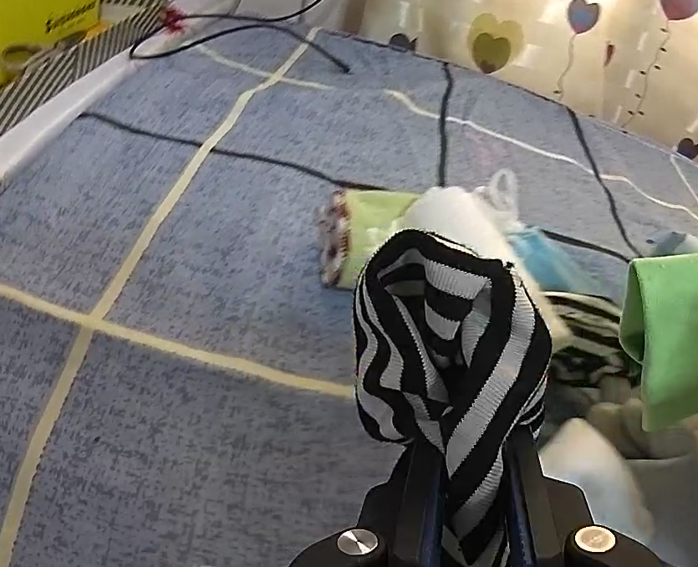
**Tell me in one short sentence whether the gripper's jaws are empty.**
No, the gripper is holding a black and white striped piece of fabric.

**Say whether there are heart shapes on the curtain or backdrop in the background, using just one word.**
Yes

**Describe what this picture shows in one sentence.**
A black gripper holds a striped piece of fabric above a blue surface with pale and dark lines, with other cloth items lying nearby and a heart-patterned backdrop behind.

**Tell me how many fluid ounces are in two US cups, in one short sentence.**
There are 16 US fluid ounces in two US cups.

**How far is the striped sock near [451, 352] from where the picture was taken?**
Estimated at 10.6 cm.

